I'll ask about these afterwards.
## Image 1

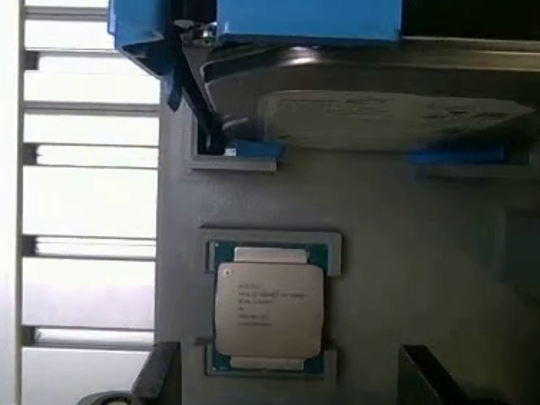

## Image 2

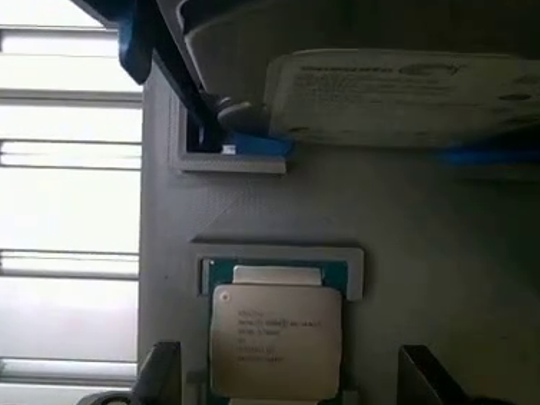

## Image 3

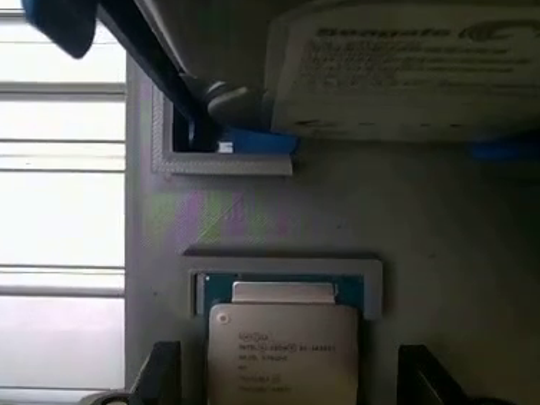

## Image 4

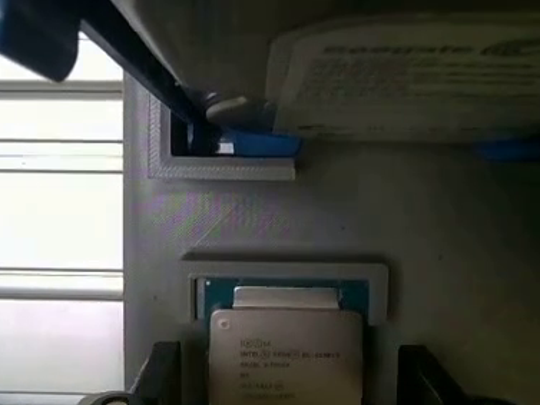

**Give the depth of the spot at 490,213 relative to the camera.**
166 mm

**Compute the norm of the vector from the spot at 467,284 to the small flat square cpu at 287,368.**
59 mm

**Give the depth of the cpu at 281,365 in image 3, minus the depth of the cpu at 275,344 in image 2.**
-25 mm

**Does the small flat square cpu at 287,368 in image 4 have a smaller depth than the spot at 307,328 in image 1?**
yes

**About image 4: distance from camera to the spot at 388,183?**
164 mm

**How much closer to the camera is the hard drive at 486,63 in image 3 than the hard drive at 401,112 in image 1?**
65 mm

